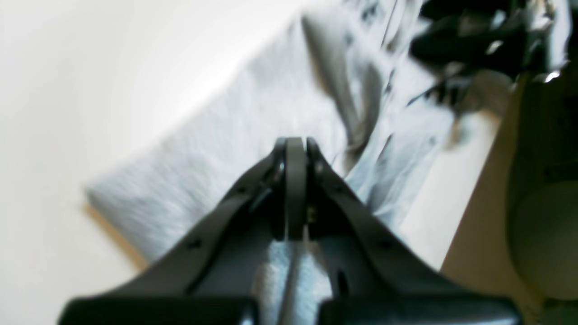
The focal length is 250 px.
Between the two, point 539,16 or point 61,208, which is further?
point 539,16

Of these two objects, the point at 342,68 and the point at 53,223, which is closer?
the point at 53,223

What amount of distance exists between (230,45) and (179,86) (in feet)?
0.153

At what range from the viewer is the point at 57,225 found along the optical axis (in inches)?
4.95

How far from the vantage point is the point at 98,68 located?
14.4 centimetres

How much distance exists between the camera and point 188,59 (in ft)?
0.528

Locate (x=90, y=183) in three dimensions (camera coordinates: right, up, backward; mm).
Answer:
(-111, -10, -133)

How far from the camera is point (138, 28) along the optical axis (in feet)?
0.509

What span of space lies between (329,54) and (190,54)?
104mm

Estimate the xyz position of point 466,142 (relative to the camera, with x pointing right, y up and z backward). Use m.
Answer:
(0.169, 0.022, -0.238)

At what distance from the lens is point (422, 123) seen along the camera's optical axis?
0.221 meters

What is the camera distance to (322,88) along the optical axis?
0.198 m

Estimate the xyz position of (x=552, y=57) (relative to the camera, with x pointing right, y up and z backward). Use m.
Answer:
(0.208, 0.087, -0.192)

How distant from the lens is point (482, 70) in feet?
0.761

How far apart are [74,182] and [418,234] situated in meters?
0.242

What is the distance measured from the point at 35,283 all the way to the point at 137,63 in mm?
130

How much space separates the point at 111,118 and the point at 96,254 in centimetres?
7.6

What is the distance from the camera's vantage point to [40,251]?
12.2 centimetres

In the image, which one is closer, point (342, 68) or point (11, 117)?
point (11, 117)

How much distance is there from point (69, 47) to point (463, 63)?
11.76 inches

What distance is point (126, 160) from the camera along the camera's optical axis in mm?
140
